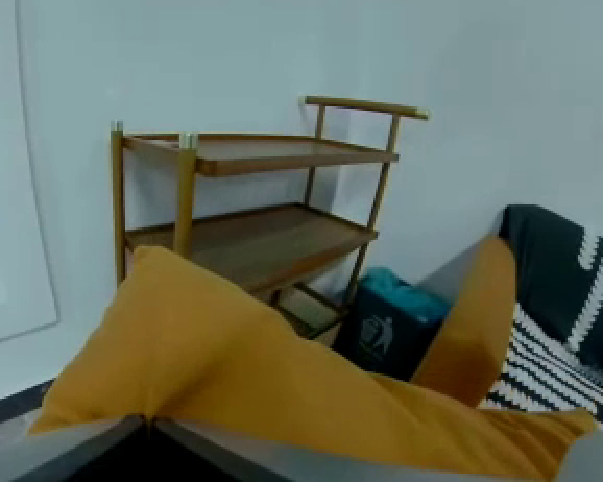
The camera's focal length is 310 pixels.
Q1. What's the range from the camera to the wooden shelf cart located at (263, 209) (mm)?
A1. Roughly 988 mm from the viewpoint.

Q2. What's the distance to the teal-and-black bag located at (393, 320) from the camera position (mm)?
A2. Around 1010 mm.

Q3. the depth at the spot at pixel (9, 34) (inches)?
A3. The camera is 12.1 in from the spot at pixel (9, 34).

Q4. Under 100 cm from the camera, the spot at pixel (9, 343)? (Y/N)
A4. Y

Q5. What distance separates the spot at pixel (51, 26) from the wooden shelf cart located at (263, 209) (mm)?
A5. Straight line: 735 mm.

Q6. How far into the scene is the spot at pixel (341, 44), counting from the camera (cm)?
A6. Approximately 105.4 cm.

